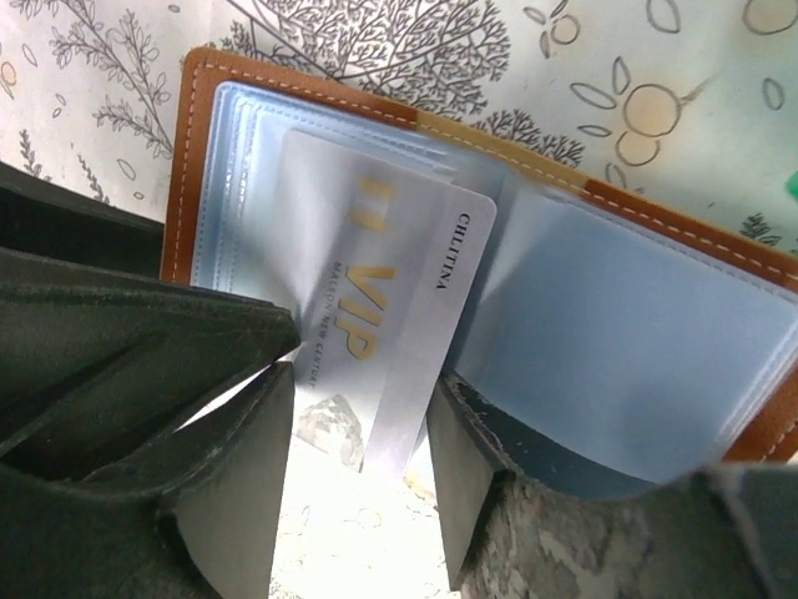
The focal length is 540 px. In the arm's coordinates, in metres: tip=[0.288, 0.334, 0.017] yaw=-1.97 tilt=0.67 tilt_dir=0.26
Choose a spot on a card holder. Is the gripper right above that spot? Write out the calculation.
Card holder: at (670, 346)
Where the gripper would land: (358, 371)
Offset right in the picture ≈ 0.072 m
Offset up in the picture ≈ 0.025 m
Picture right, in the arm's axes = (cos(yaw), sin(yaw)) = (cos(-1.97), sin(-1.97)) = (-0.389, -0.921)
Picture up, in the arm's axes = (-sin(yaw), cos(yaw)) = (0.921, -0.389)
Move = offset right × picture right + offset up × picture up = 0.072 × (-0.389, -0.921) + 0.025 × (0.921, -0.389) = (-0.005, -0.076) m
New position = tip + move = (0.288, 0.334) + (-0.005, -0.076) = (0.283, 0.258) m
Distance to move = √((-0.005)² + (-0.076)²) = 0.076 m
Lined up (within 0.02 m)? 0.076 ≥ 0.02, so no
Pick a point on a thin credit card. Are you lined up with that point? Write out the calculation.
Thin credit card: at (380, 231)
Where the gripper would land: (358, 371)
Offset right in the picture ≈ 0.010 m
Offset up in the picture ≈ 0.042 m
Picture right, in the arm's axes = (cos(yaw), sin(yaw)) = (cos(-1.97), sin(-1.97)) = (-0.389, -0.921)
Picture up, in the arm's axes = (-sin(yaw), cos(yaw)) = (0.921, -0.389)
Move = offset right × picture right + offset up × picture up = 0.010 × (-0.389, -0.921) + 0.042 × (0.921, -0.389) = (0.035, -0.026) m
New position = tip + move = (0.288, 0.334) + (0.035, -0.026) = (0.323, 0.308) m
Distance to move = √(0.035² + (-0.026)²) = 0.044 m
Lined up (within 0.02 m)? 0.044 ≥ 0.02, so no
